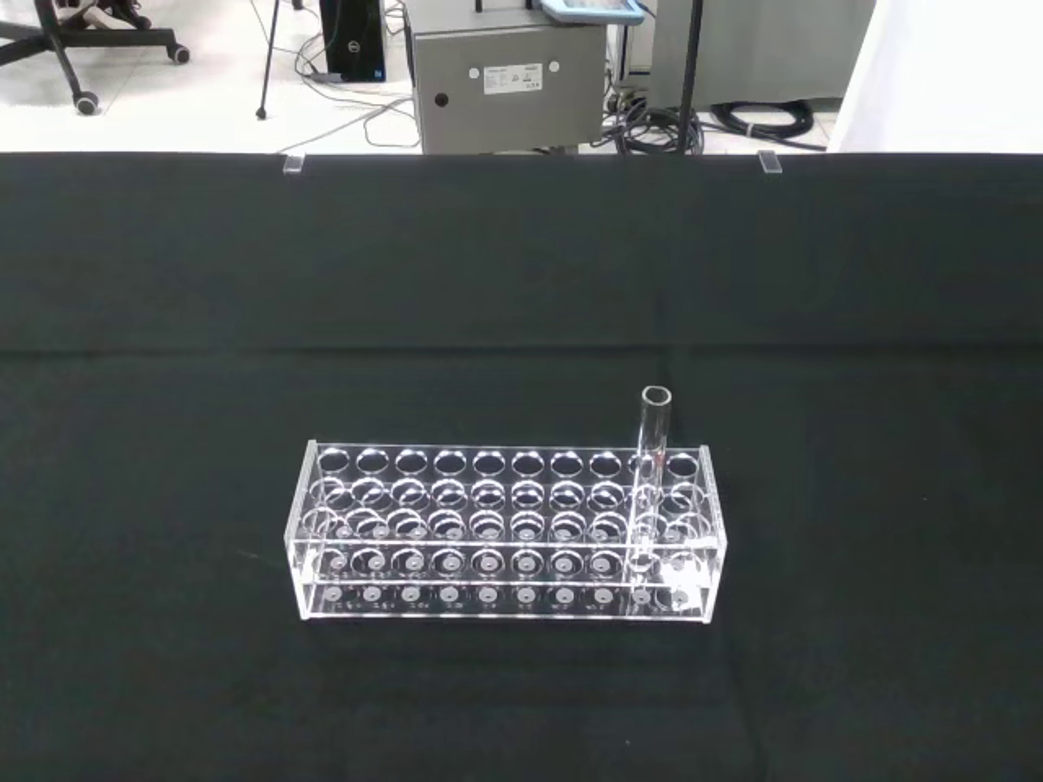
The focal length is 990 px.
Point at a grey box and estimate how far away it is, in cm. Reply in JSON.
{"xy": [504, 75], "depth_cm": 210.5}
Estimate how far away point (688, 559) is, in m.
0.594
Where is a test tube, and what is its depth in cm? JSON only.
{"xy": [652, 448], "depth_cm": 56.1}
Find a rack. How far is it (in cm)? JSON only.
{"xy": [504, 535], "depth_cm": 60.0}
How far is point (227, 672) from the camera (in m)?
0.574
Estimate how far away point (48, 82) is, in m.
2.733
